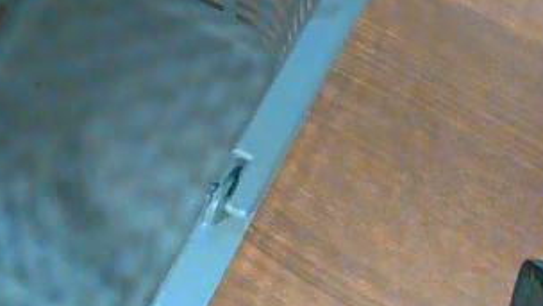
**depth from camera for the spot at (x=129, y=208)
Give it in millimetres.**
451

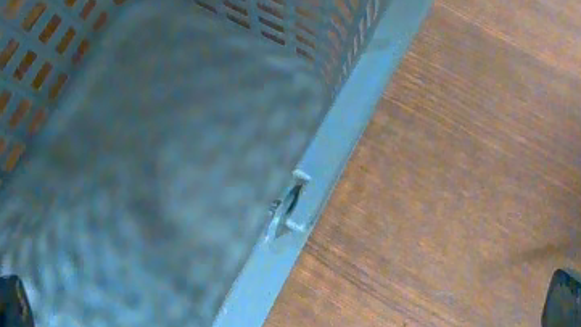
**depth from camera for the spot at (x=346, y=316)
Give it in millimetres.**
464

